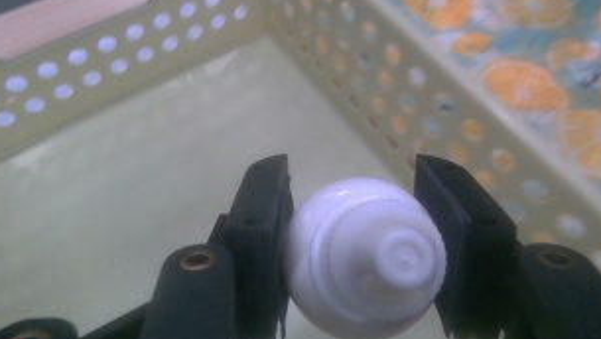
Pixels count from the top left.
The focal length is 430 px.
Q: Measure the straight-line distance from the point at (83, 184) to the round white plastic cap at (365, 257). Use inches. Leave out the unit.
A: 7.5
Q: Find the depth of the point at (469, 79). Use inches. Leave out the unit.
A: 5.8
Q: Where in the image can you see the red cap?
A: Not found.
Q: Give the pixel coordinates of a pale yellow perforated plastic basket.
A: (42, 172)
